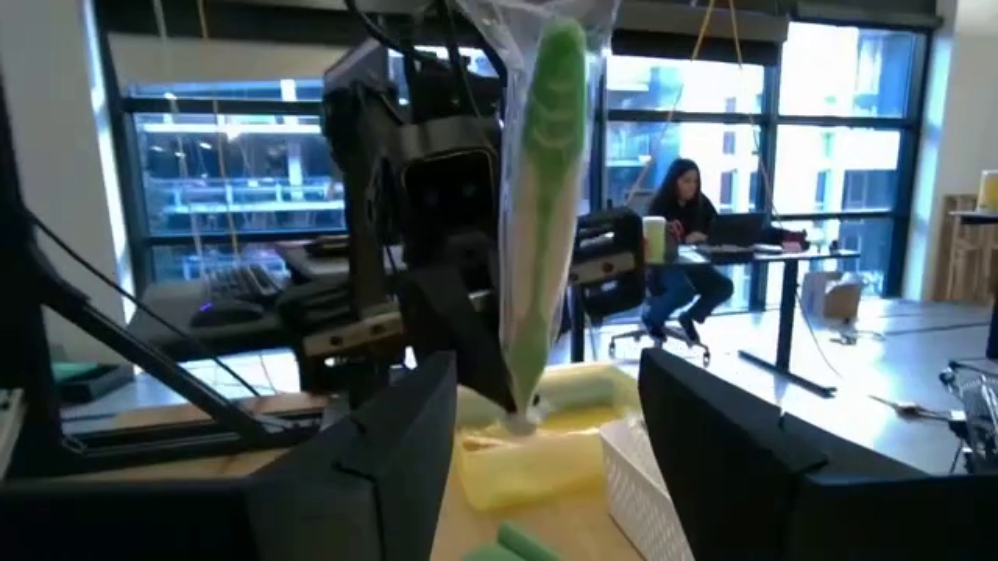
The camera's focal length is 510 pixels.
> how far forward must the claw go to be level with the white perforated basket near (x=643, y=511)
About 22.2 centimetres.
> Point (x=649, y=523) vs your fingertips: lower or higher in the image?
Lower.
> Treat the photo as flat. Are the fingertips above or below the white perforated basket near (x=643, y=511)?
Above.
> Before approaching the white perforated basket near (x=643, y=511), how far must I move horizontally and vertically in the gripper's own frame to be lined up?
Right: 9.8 centimetres and down: 26.6 centimetres.
